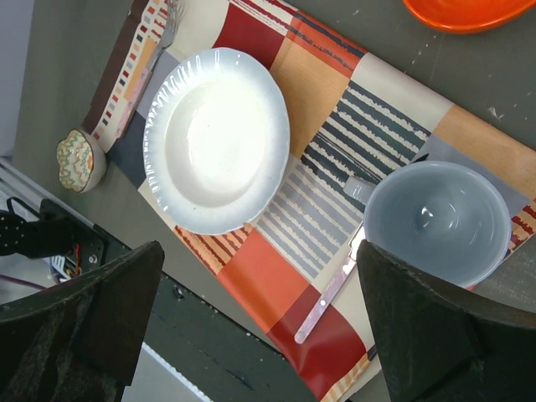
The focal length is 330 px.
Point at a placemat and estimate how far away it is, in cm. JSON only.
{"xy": [363, 119], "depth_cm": 31.8}
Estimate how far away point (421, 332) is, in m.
0.090
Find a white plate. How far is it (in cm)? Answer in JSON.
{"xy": [216, 138], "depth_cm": 40.0}
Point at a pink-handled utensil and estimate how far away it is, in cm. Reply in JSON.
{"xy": [343, 272], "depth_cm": 33.4}
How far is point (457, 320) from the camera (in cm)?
7.3
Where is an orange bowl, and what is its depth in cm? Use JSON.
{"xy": [447, 16], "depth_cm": 25.8}
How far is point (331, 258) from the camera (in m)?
0.345
